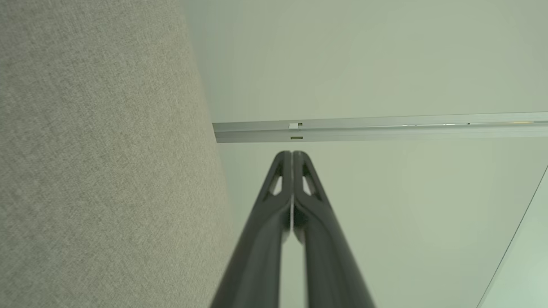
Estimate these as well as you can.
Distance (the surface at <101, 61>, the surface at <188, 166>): 16.1 cm.
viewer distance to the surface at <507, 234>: 88.3 cm.
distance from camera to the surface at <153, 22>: 26.1 cm.
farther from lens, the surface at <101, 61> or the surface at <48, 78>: The surface at <101, 61>.
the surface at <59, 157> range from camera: 16.0 cm.
